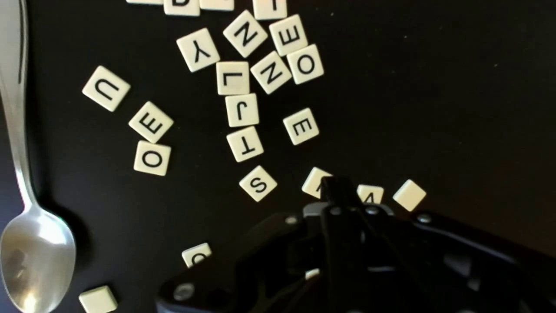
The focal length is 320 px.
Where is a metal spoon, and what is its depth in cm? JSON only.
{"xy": [37, 256], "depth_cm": 19.5}
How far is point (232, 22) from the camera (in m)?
0.181
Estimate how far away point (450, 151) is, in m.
0.231
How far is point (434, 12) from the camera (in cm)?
20.0
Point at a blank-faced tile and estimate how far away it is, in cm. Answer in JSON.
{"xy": [410, 194], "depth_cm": 23.6}
